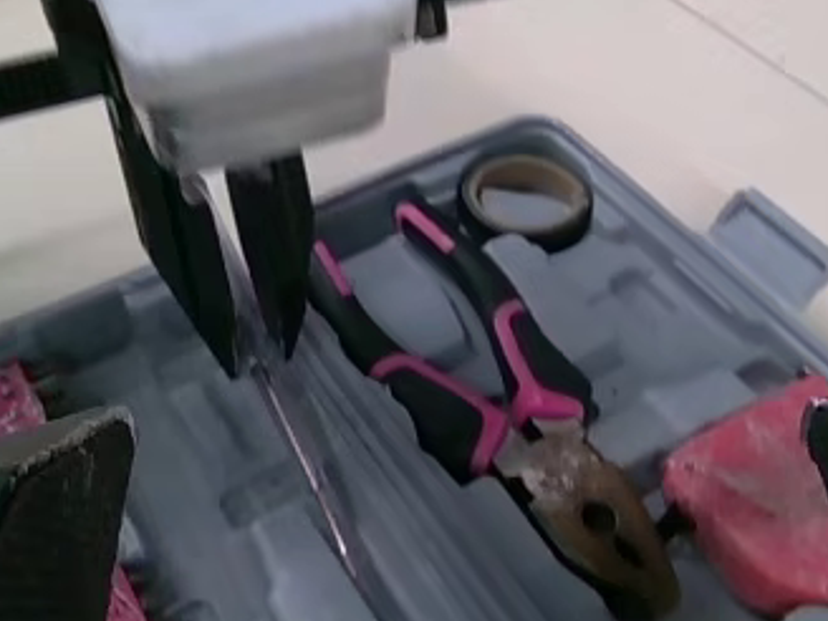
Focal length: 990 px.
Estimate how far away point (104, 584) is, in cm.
9.3
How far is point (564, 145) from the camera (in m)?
0.344
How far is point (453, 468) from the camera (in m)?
0.263
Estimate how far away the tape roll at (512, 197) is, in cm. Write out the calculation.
Physical size ≈ 4.5 cm
Endpoints: (458, 192), (591, 206)
Size in pixels = √((591 - 458)² + (206 - 192)²) = 134 px
Depth = focal length · physical size / size in pixels = 990 · 4.5 / 134 = 33.2 cm
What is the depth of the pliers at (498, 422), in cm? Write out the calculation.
Physical size ≈ 4.6 cm
Endpoints: (443, 469), (569, 364)
Size in pixels = √((569 - 443)² + (469 - 364)²) = 164 px
Depth = focal length · physical size / size in pixels = 990 · 4.6 / 164 = 27.8 cm
